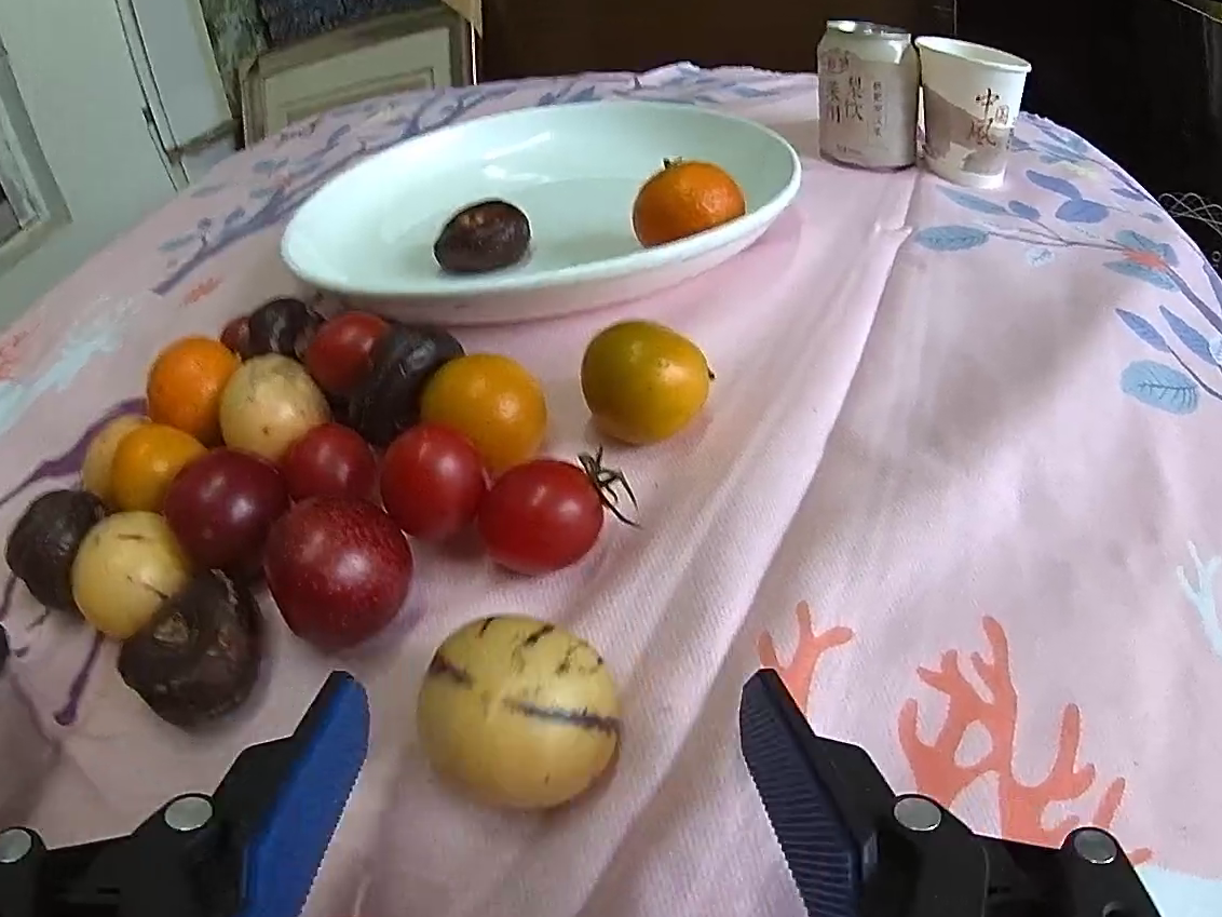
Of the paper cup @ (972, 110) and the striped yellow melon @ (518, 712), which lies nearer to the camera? The striped yellow melon
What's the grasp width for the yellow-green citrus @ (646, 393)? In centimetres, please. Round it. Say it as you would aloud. Four centimetres
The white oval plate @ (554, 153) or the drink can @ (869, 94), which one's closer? The drink can
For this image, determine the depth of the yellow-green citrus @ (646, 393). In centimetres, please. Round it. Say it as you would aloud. Nineteen centimetres
